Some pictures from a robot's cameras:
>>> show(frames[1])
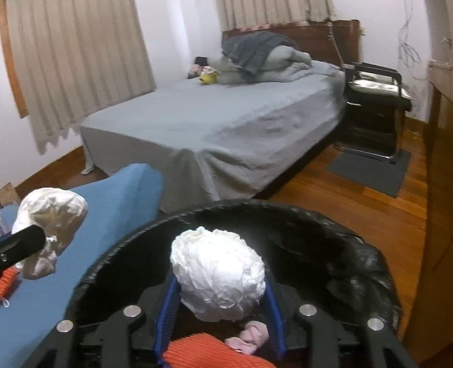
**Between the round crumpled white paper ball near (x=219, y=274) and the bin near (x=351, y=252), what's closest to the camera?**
the round crumpled white paper ball

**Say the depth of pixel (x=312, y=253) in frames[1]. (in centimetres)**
26.2 centimetres

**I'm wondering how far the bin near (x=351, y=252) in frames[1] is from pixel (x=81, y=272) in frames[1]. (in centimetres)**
34.7 centimetres

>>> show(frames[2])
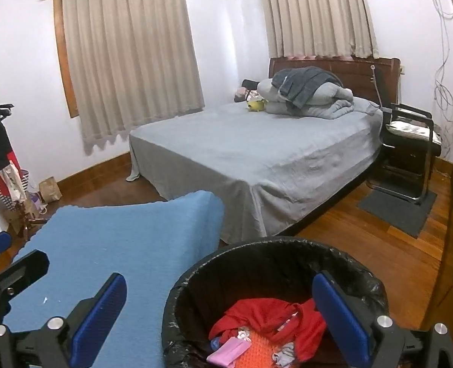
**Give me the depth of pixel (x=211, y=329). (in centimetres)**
38.9 centimetres

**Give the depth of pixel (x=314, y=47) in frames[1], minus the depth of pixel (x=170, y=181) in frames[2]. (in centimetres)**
44.7 centimetres

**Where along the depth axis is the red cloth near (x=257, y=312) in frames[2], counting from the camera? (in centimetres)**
39.0 centimetres

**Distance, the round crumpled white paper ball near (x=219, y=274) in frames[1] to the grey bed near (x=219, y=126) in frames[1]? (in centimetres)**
77.9 centimetres

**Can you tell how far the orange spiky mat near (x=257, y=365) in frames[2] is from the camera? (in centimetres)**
29.8 centimetres

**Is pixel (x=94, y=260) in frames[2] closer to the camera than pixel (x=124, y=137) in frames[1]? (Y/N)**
Y

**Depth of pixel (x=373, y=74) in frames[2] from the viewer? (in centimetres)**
121.9 centimetres

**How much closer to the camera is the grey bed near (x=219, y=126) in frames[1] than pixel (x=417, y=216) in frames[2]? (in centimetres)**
31.7 centimetres

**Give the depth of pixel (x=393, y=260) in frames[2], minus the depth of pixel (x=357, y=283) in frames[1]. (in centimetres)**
72.9 centimetres

